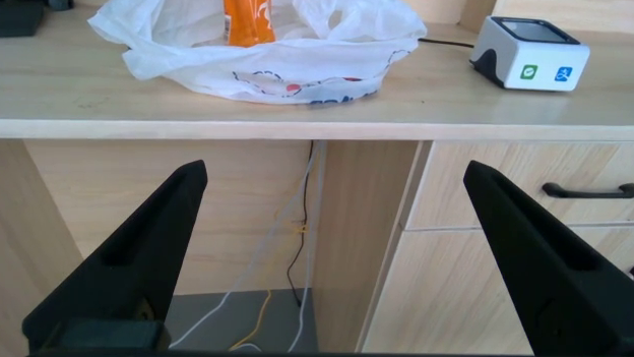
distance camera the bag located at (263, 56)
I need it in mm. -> The depth is 311 millimetres.
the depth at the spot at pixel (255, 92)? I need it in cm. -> The camera is 32.8 centimetres from the spot at pixel (255, 92).
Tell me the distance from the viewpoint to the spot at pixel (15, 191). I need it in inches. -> It's about 29.5 inches away.
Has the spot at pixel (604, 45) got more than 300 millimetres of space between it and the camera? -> yes
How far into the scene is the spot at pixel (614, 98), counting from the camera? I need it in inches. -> That's 16.3 inches.
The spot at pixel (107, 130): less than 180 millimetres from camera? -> no
